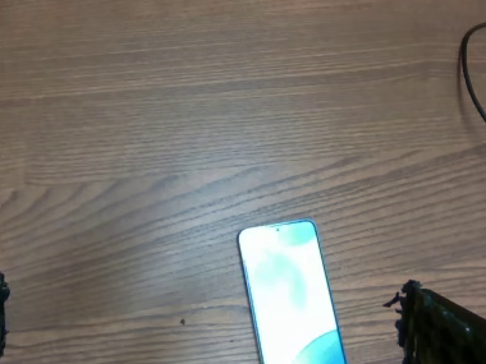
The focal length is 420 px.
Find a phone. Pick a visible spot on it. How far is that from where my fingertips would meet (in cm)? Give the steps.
Where the fingertips would meet: at (202, 306), depth ≈ 9.5 cm
Phone: at (303, 362), depth ≈ 36.2 cm
Forward = object depth - fingertip depth = 36.2 - 9.5 = 26.7 cm
Right of the fingertips ≈ 8.6 cm
Down from the fingertips ≈ 14.4 cm
Distance = sqrt(forward^2 + right^2 + down^2) = sqrt(26.7^2 + 8.6^2 + 14.4^2) = 31.5 cm
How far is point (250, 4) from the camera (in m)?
0.462
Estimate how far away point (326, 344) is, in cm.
36.7
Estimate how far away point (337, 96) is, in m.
0.443
